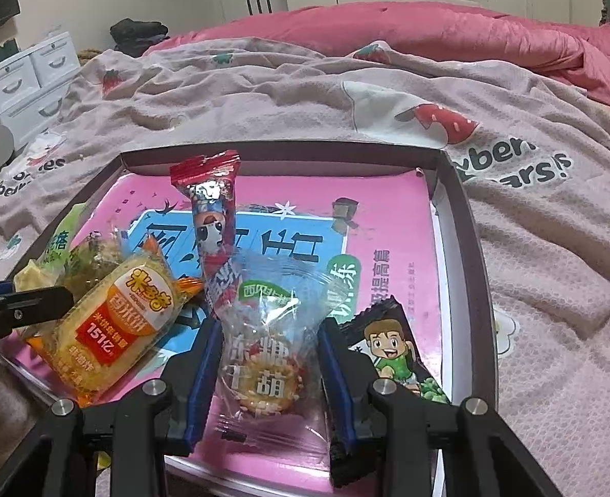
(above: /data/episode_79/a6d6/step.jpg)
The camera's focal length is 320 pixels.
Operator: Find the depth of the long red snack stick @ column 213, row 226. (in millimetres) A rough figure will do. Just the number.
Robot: 139
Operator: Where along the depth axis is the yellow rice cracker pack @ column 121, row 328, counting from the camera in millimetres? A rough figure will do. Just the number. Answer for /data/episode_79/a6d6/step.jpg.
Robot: 136
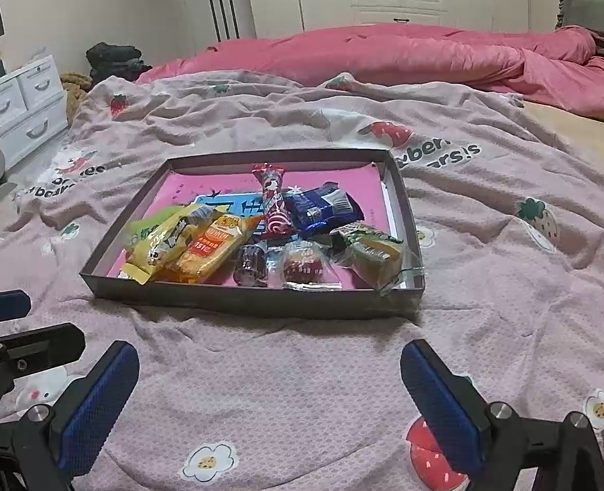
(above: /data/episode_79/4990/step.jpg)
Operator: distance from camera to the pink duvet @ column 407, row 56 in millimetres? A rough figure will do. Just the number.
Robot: 680
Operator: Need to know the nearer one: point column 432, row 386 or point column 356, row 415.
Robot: point column 432, row 386
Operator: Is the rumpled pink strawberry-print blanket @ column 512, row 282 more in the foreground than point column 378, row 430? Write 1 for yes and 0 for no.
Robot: 0
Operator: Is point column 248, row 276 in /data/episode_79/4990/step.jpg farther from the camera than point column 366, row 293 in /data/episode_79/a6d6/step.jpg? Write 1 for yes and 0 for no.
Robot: 1
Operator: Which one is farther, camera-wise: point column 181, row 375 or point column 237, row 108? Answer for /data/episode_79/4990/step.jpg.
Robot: point column 237, row 108
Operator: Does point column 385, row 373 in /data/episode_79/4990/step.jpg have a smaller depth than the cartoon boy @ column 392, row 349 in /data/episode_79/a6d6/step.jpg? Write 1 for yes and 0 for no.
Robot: 0
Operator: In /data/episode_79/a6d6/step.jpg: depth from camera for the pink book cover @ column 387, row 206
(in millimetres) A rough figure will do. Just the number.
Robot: 211
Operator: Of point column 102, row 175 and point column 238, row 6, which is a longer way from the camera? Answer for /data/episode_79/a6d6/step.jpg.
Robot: point column 238, row 6
